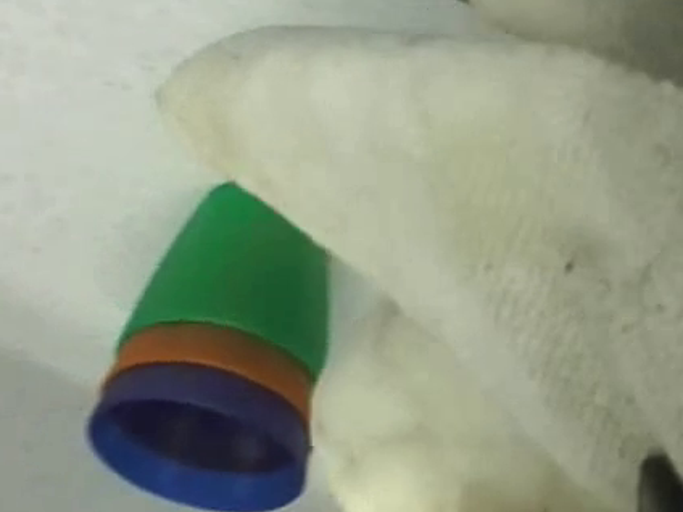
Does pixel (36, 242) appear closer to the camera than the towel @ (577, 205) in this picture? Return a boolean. false
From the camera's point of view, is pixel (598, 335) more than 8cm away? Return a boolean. true
